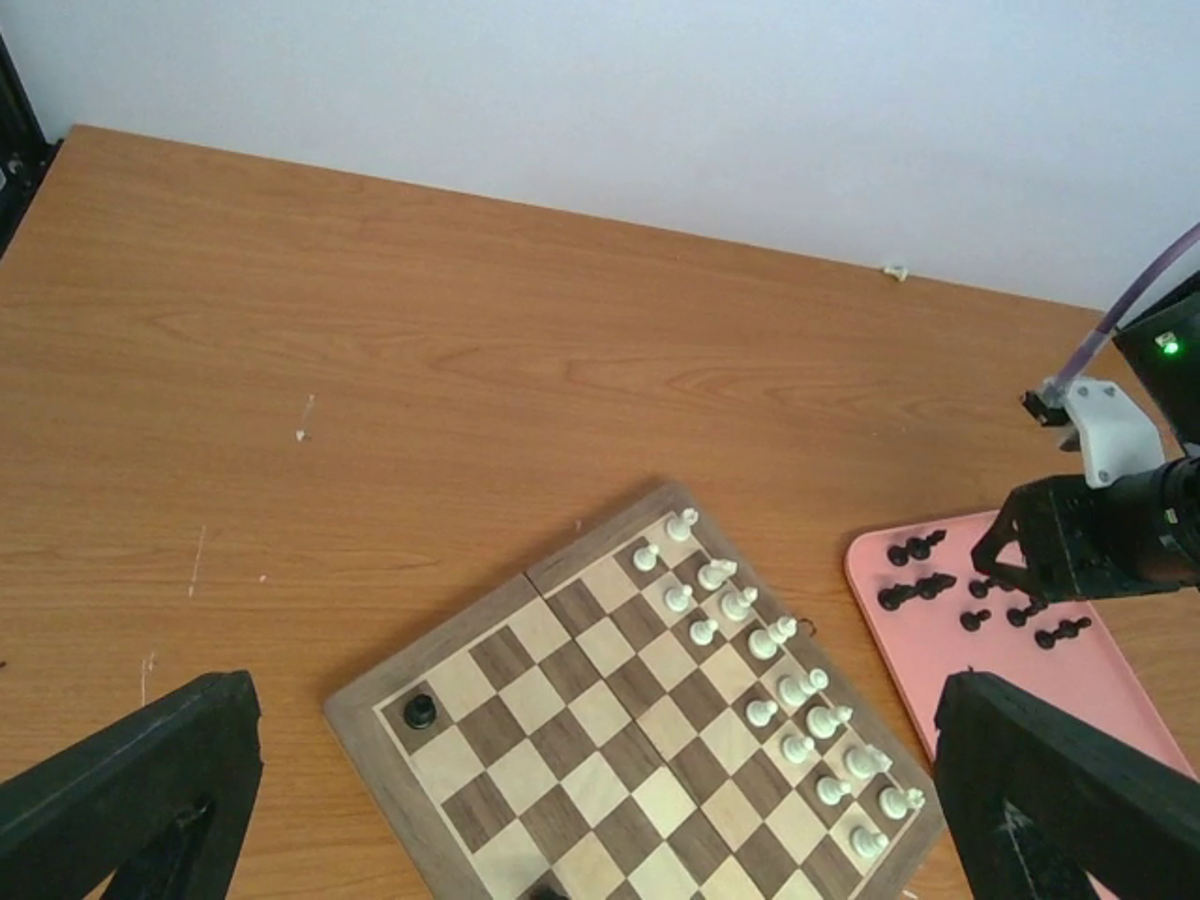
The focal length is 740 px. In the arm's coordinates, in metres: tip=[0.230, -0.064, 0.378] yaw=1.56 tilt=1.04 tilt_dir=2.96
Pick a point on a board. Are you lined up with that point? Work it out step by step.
Board: at (589, 760)
Where the gripper would land if it went straight down: (417, 879)
Offset right in the image: about 0.090 m
Offset up in the image: about 0.062 m
Image right, in the arm's axes = (cos(yaw), sin(yaw)) = (cos(1.56), sin(1.56)) = (0.011, 1.000)
Image up, in the arm's axes = (-sin(yaw), cos(yaw)) = (-1.000, 0.011)
Move = offset right * image right + offset up * image up = 0.090 * (0.011, 1.000) + 0.062 * (-1.000, 0.011) = (-0.061, 0.091) m
Goal = tip + move = (0.230, -0.064) + (-0.061, 0.091) = (0.169, 0.027) m
Length of the move = sqrt((-0.061)^2 + 0.091^2) = 0.110 m
Lined up (within 0.02 m)? 0.110 >= 0.02, so no
